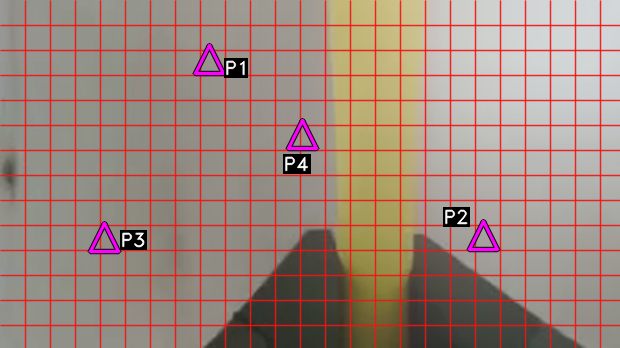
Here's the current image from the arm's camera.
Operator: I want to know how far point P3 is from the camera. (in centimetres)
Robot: About 13.3 centimeters.
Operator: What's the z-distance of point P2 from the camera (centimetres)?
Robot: About 12.6 centimeters.
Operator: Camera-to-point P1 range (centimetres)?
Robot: About 12.7 centimeters.
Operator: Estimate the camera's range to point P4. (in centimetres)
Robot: About 12.7 centimeters.
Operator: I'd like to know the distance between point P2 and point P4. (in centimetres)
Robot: About 3.7 centimeters.
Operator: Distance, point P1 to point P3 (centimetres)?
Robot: About 3.9 centimeters.
